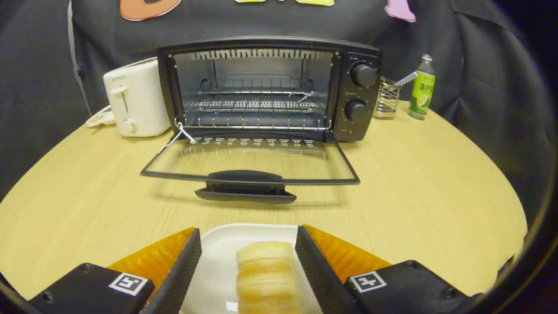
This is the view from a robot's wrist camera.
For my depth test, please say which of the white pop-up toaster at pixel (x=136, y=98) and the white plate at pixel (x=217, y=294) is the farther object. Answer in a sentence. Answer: The white pop-up toaster sits farther back.
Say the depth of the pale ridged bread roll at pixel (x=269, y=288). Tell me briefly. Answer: Somewhere near 12.3 cm.
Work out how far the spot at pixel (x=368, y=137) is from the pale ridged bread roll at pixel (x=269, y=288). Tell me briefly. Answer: Looks like 34.8 cm.
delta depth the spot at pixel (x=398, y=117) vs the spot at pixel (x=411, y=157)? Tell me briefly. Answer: About 15.7 cm further away.
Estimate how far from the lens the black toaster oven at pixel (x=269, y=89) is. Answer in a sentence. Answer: I'd estimate 46.6 cm.
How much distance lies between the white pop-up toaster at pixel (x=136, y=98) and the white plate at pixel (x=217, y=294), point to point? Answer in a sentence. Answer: My estimate is 35.6 cm.
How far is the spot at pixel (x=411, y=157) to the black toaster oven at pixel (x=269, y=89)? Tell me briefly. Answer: approx 34.5 cm
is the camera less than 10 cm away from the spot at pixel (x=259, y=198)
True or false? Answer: False
